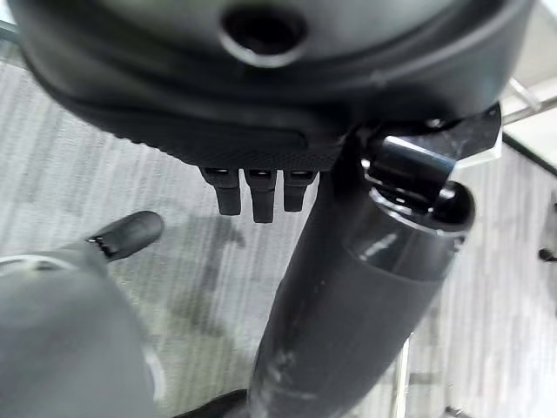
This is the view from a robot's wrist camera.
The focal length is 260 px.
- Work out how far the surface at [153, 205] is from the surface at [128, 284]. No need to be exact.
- 17 centimeters
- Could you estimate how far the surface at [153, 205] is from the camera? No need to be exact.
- 57 centimeters
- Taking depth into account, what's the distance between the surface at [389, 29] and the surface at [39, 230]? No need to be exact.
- 66 centimeters
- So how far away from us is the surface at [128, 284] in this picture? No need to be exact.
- 54 centimeters
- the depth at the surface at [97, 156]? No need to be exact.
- 53 centimeters
